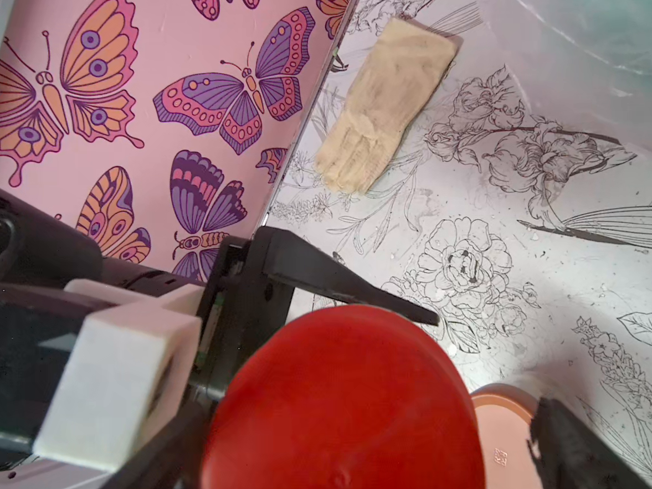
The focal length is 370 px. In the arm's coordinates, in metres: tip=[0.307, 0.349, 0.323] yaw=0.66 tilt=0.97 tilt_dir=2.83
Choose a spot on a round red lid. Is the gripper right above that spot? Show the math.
Round red lid: pixel (344, 457)
Where the gripper would land: (372, 424)
Offset right in the picture ≈ 0.005 m, after correcting for the viewing angle (in raw pixels, the point is left of the landing spot)
Offset up in the picture ≈ -0.002 m
Picture right, in the arm's axes = (cos(yaw), sin(yaw)) = (cos(0.66), sin(0.66)) = (0.790, 0.613)
Picture up, in the arm's axes = (-sin(yaw), cos(yaw)) = (-0.613, 0.790)
Move = offset right × picture right + offset up × picture up = 0.005 × (0.790, 0.613) + (-0.002) × (-0.613, 0.790) = (0.005, 0.001) m
Goal = tip + move = (0.307, 0.349) + (0.005, 0.001) = (0.312, 0.350) m
Distance to move = √(0.005² + 0.001²) = 0.005 m
Lined up (within 0.02 m)? 0.005 < 0.02, so yes
